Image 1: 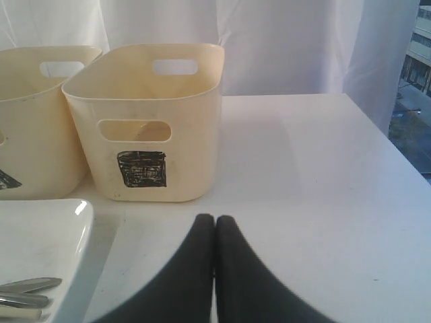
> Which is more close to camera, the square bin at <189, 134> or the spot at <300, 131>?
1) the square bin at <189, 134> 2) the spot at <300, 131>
1)
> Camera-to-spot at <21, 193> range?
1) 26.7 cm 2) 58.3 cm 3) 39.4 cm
3)
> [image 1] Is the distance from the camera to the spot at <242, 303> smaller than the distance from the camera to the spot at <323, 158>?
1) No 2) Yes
2)
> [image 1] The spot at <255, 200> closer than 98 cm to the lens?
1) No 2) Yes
2)
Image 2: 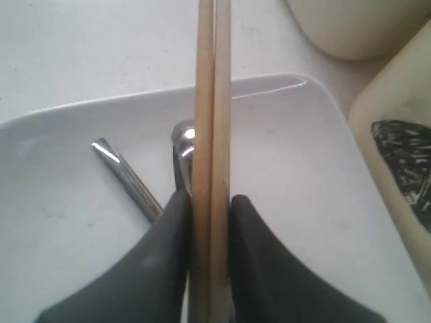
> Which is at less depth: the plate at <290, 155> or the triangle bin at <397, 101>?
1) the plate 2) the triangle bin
2)
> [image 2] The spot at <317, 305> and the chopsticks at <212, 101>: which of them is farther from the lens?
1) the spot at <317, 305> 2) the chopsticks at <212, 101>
2)
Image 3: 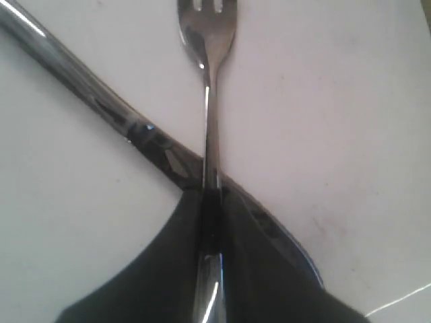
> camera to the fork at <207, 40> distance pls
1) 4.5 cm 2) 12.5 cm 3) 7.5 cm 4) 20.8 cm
2)
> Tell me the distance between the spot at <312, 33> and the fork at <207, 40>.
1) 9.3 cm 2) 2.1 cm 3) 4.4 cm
3)
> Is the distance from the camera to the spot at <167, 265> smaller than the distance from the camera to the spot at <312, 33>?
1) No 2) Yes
2)
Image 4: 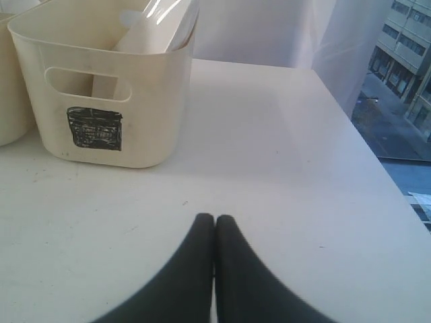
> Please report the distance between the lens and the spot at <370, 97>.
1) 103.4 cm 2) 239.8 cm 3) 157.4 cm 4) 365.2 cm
2)
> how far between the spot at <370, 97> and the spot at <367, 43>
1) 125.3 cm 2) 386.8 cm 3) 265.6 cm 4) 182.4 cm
4)
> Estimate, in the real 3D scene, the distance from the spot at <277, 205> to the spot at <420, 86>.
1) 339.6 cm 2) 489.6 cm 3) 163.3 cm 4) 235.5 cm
4)
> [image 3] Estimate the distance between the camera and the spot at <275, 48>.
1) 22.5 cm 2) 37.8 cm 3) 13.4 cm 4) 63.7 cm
3)
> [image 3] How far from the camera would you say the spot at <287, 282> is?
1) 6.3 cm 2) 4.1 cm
1)
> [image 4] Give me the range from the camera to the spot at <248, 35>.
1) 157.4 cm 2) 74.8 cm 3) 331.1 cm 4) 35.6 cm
2)
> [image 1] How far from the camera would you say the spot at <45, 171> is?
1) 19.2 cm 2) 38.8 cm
2)
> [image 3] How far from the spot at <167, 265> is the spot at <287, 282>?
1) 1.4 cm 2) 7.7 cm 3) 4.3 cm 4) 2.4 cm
4)
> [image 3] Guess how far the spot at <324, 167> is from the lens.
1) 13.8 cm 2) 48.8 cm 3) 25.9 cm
1)
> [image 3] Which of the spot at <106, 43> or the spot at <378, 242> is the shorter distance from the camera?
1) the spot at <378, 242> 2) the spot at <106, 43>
2)
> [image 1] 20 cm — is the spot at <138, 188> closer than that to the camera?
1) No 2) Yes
1)
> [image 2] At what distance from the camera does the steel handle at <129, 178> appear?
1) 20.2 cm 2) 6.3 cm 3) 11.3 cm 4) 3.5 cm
1)
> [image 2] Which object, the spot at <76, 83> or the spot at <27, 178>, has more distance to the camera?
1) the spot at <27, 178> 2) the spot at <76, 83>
2)
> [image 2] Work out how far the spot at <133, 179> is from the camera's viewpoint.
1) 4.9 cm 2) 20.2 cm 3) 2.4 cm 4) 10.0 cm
2)
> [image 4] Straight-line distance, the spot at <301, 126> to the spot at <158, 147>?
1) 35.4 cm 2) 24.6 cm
2)
